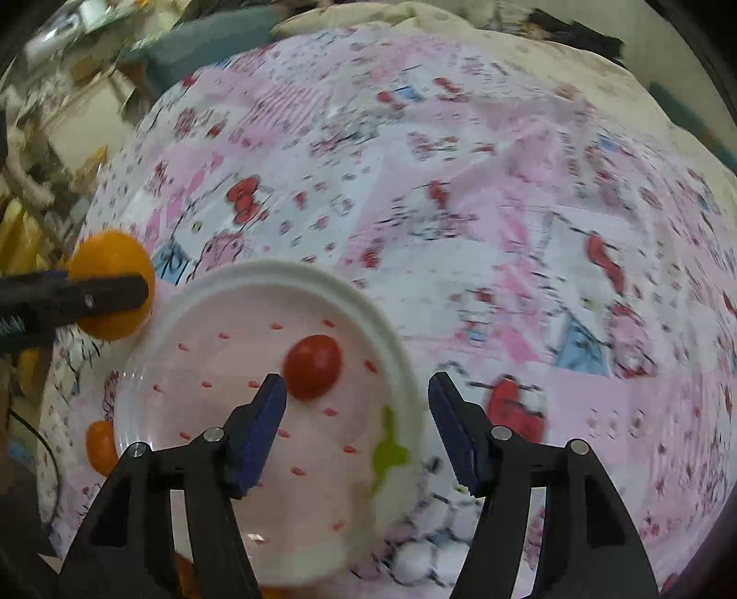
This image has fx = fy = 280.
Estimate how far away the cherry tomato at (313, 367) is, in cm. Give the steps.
Actual span ≈ 3.3 cm
Edges: (302, 339), (323, 394)
Apparent span = √((323 − 302)² + (394 − 339)²) = 59 px
Distance from the camera = focal length × actual span / apparent span = 280 × 3.3 / 59 = 15.7 cm
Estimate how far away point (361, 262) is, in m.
0.19
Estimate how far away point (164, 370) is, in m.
0.17
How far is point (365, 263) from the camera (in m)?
0.19
